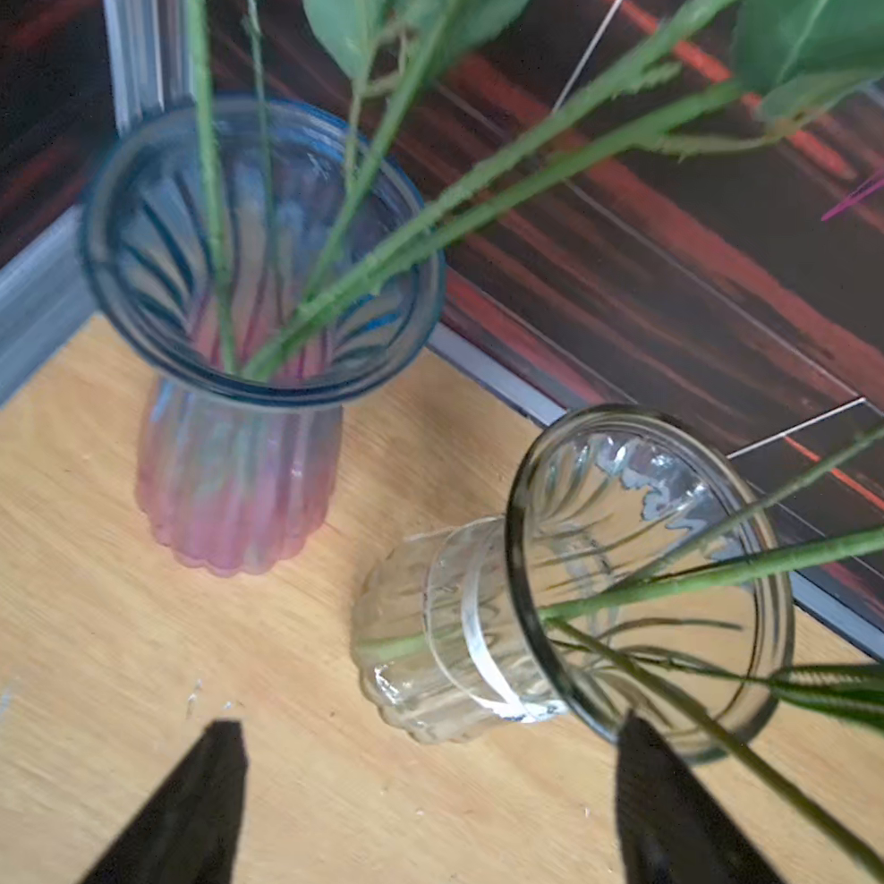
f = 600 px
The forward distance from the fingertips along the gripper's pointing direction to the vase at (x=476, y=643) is 9.7 centimetres.
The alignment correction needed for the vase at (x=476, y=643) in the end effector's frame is 2.2 centimetres to the right and 8.3 centimetres down.
